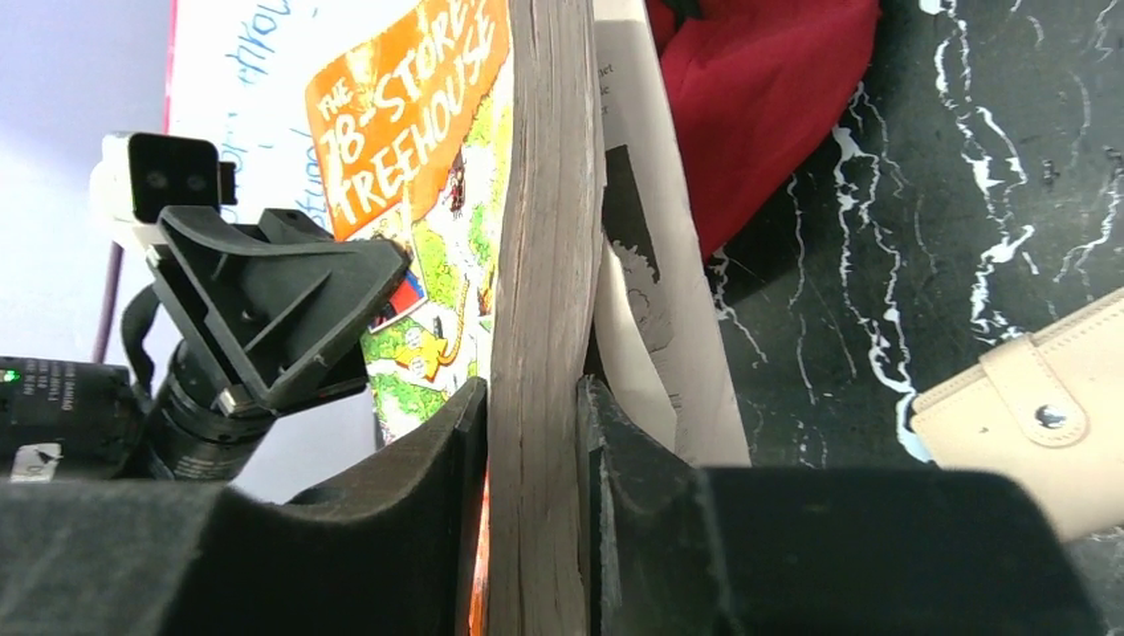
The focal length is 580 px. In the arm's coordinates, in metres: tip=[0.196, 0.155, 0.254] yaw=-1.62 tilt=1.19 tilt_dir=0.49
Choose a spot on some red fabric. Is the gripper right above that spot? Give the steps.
Red fabric: at (762, 62)
Going straight down, the gripper lands at: (905, 369)
Offset right in the image ≈ -0.031 m
Offset up in the image ≈ 0.154 m
Image right, in the arm's axes = (cos(yaw), sin(yaw)) = (cos(-1.62), sin(-1.62)) = (-0.049, -0.999)
Image up, in the arm's axes = (-sin(yaw), cos(yaw)) = (0.999, -0.049)
Move = offset right × image right + offset up × image up = -0.031 × (-0.049, -0.999) + 0.154 × (0.999, -0.049) = (0.155, 0.023) m
Target = tip + move = (0.196, 0.155) + (0.155, 0.023) = (0.351, 0.178) m
Distance to move = √(0.155² + 0.023²) = 0.157 m
Lined up (within 0.02 m)? 0.157 ≥ 0.02, so no
